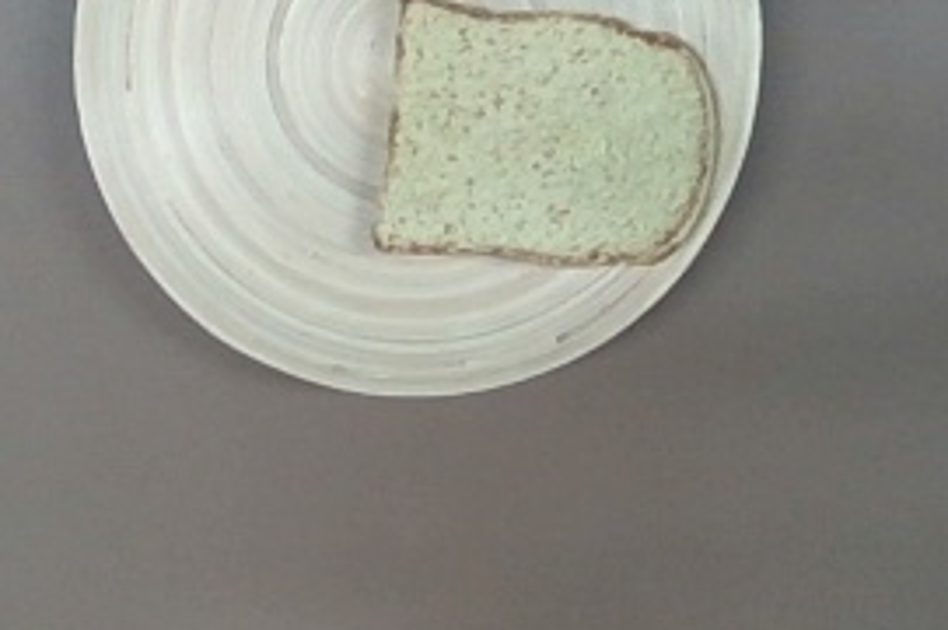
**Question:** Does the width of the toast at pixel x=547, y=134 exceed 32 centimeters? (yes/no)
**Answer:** No.

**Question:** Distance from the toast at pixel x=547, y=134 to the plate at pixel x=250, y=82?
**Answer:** Approximately 14.0 centimeters.

